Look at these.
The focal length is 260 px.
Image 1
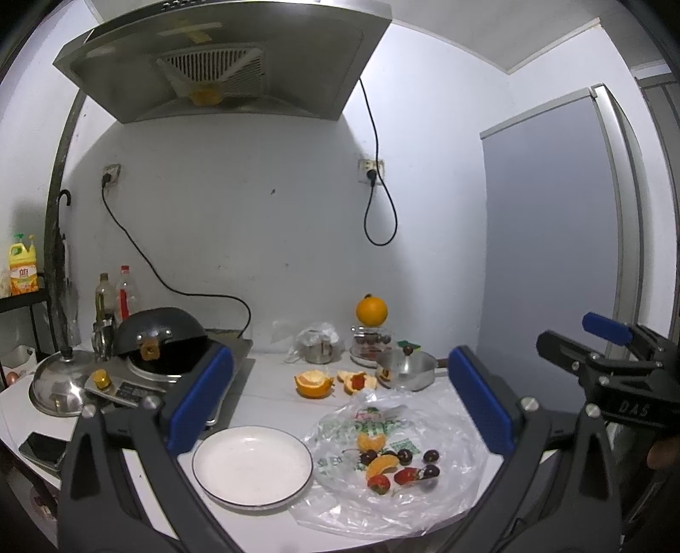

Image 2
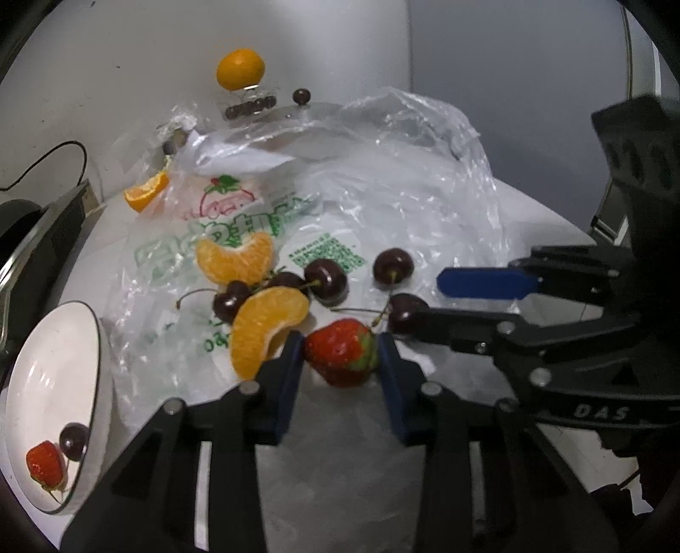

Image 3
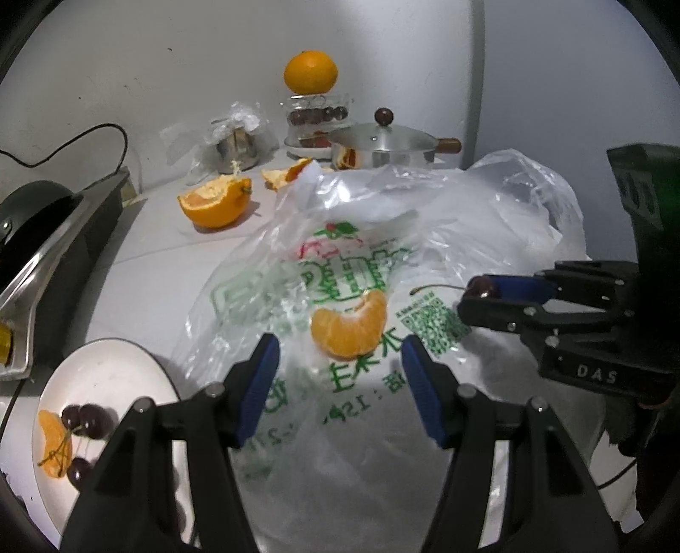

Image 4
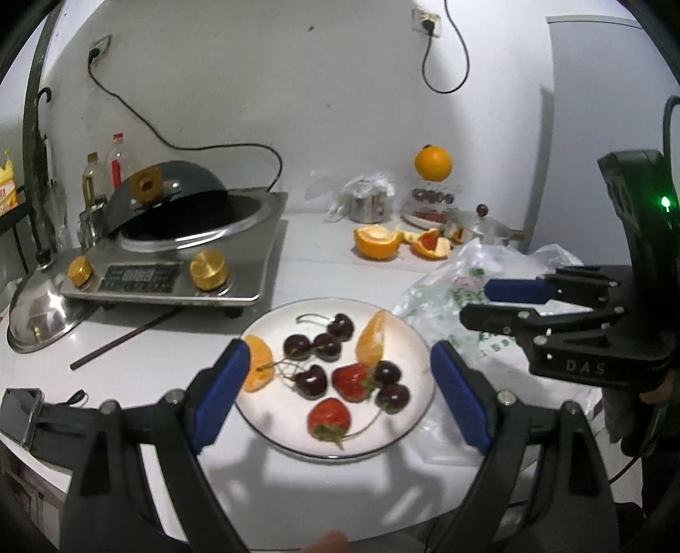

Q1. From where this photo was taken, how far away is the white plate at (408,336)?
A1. 0.26 m.

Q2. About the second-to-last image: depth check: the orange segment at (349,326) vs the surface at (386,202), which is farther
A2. The surface at (386,202).

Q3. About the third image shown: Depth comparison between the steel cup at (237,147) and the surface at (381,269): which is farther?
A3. The steel cup at (237,147).

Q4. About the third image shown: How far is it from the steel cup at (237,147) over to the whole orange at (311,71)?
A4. 0.19 m.

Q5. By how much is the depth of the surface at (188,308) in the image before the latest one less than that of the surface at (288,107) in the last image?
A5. 0.35 m.

